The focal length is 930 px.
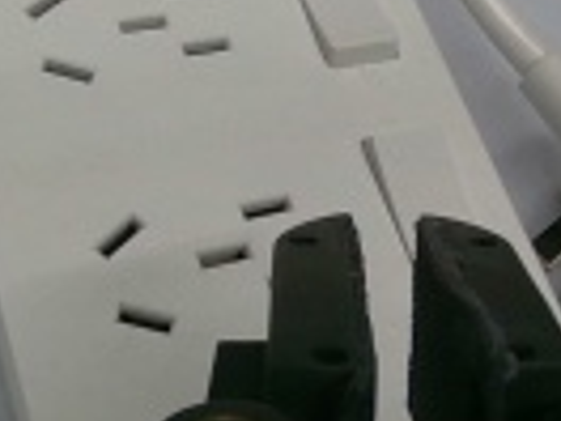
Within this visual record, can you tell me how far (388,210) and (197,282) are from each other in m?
0.03

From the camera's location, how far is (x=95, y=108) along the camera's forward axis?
0.494 feet

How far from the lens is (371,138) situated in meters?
0.16

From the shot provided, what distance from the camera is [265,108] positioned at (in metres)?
0.16

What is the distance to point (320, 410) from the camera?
7.7 centimetres

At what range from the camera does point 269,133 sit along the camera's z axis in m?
0.15

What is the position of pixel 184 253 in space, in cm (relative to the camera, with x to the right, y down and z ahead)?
(-1.4, 0.7, 14.1)

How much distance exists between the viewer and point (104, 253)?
139 mm

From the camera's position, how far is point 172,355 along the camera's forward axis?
0.438ft

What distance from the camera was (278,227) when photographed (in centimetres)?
14.6

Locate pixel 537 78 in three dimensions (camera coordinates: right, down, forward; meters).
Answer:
(0.049, -0.025, 0.177)

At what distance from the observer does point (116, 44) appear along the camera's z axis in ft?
0.52

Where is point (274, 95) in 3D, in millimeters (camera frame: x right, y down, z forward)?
(-1, -19, 158)

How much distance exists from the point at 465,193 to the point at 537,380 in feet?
0.27

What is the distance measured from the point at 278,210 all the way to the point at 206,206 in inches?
0.49
